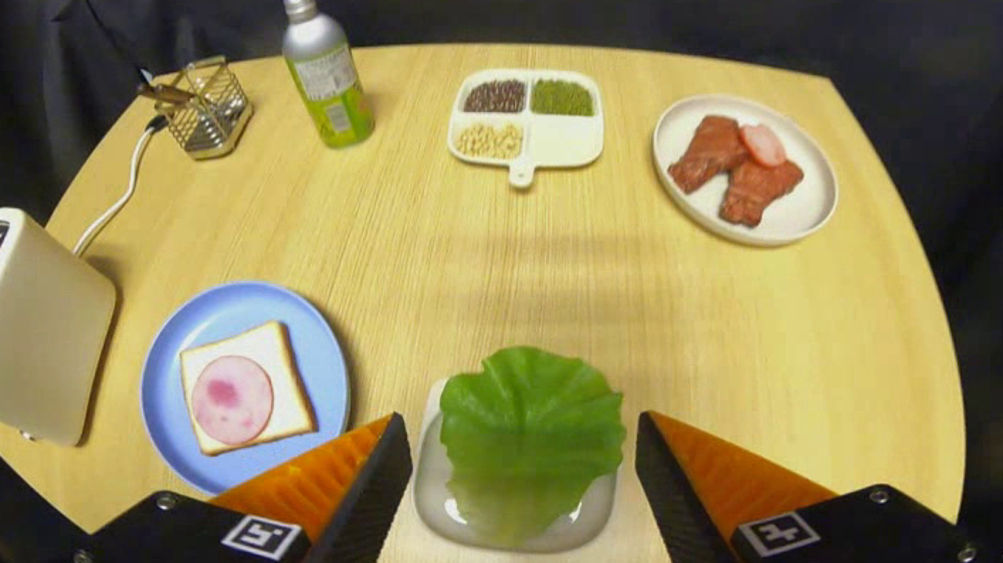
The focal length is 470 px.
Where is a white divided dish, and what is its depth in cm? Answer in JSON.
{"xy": [561, 138], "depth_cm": 45.7}
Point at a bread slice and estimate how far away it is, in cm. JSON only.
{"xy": [264, 343], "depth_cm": 30.9}
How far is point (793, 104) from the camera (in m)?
0.52
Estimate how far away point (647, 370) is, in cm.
32.1
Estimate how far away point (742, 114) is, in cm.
47.8
